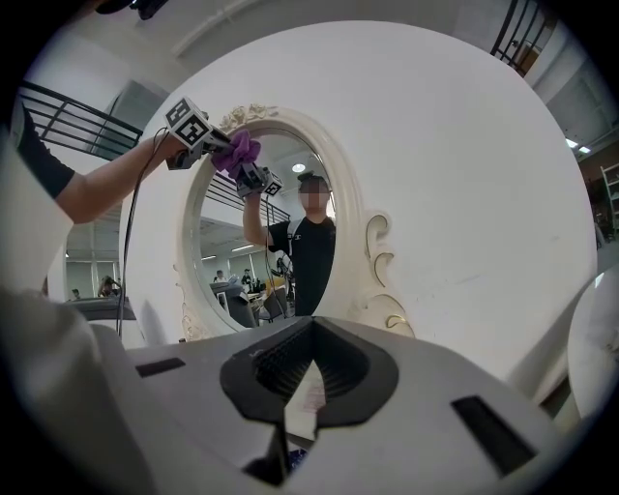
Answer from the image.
The depth at the spot at pixel (196, 337) is 13.0 inches.
The depth of the spot at pixel (203, 157) exceeds that of the spot at pixel (375, 236) by 5.3 inches.
The distance from the camera to the spot at pixel (429, 192) is 8.1 inches.
The camera is separated from the spot at pixel (381, 294) by 8.5 inches.
